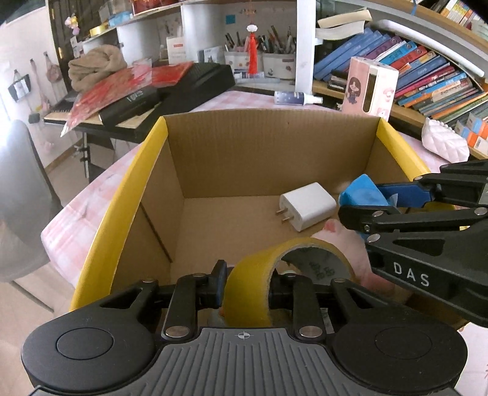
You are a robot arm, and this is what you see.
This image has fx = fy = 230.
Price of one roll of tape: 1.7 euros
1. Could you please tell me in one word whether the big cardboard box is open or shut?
Open
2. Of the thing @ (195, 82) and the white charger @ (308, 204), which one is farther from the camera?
the thing @ (195, 82)
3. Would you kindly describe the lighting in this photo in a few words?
Bright, with the scene clearly visible
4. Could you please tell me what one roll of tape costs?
1.7 euros
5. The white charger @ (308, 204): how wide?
5.7 centimetres
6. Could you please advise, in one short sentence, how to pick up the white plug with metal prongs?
Grip it gently by its white plastic body and avoid bending the prongs.
